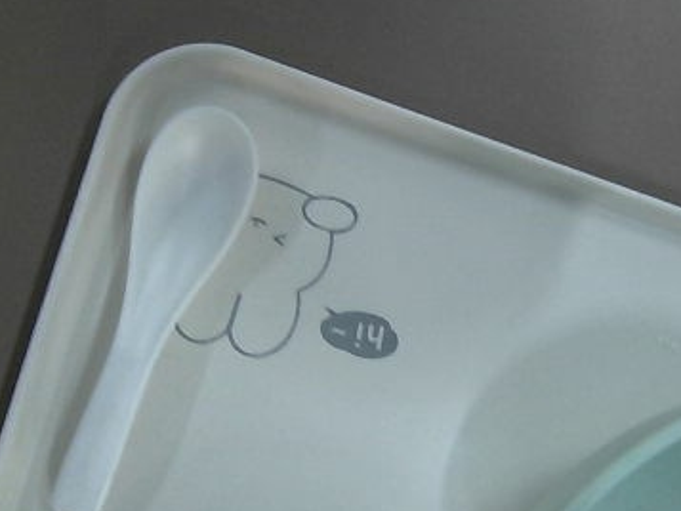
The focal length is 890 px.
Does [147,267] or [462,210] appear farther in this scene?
[462,210]

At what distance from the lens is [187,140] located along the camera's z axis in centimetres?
28.6

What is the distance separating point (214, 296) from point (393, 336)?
0.064 meters

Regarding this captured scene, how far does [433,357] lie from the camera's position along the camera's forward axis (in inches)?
12.52

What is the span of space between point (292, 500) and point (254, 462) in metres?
0.020

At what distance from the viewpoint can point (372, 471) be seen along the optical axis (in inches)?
12.53

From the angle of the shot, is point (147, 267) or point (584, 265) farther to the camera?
point (584, 265)

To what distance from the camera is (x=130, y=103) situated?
0.296 m

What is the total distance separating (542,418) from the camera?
324 millimetres

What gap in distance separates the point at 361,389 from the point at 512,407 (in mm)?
57

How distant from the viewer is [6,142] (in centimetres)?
29.9

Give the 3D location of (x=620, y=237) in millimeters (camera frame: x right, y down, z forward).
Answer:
(103, -7, 322)

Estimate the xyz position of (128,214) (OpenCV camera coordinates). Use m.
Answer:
(-0.069, -0.013, 0.298)

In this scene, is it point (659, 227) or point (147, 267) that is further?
point (659, 227)

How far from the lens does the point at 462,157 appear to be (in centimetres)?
31.4

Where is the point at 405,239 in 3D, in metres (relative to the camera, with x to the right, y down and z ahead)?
(0.023, -0.006, 0.314)

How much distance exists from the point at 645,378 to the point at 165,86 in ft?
0.663

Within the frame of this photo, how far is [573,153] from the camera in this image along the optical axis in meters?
0.320

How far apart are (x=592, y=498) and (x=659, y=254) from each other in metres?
0.170

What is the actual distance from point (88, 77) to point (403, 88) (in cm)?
10.5

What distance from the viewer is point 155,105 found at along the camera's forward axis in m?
0.298
